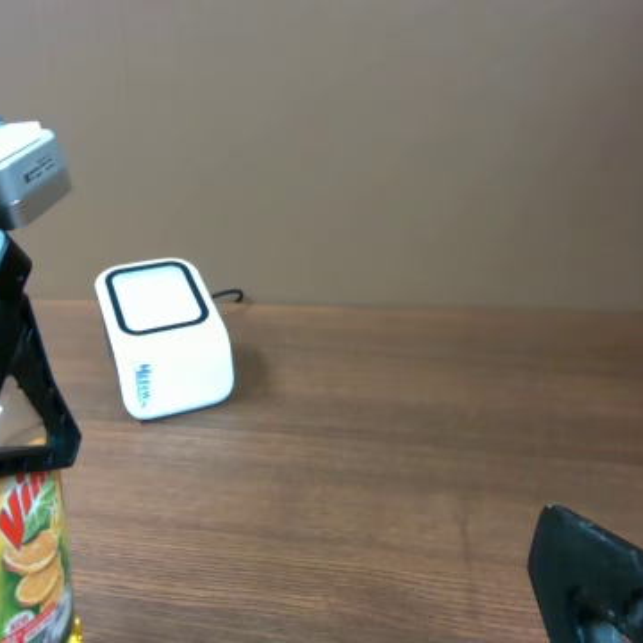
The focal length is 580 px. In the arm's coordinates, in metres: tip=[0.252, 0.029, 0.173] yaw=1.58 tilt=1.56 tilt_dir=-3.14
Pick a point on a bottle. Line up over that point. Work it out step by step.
Bottle: pixel (16, 608)
Spot straight below the gripper: below the picture
Error right in the picture ~ -0.090 m
Error up in the picture ~ 0.077 m
Picture right, in the arm's axes = (cos(yaw), sin(yaw)) = (cos(1.58), sin(1.58)) = (-0.009, 1.000)
Picture up, in the arm's axes = (-sin(yaw), cos(yaw)) = (-1.000, -0.009)
Move = error right * picture right + error up * picture up = -0.090 * (-0.009, 1.000) + 0.077 * (-1.000, -0.009) = (-0.076, -0.091) m
Goal = tip + move = (0.252, 0.029) + (-0.076, -0.091) = (0.176, -0.062) m
Distance to move = sqrt((-0.076)**2 + (-0.091)**2) = 0.119 m
Lined up to begin with (within 0.02 m)? 0.119 >= 0.02, so no
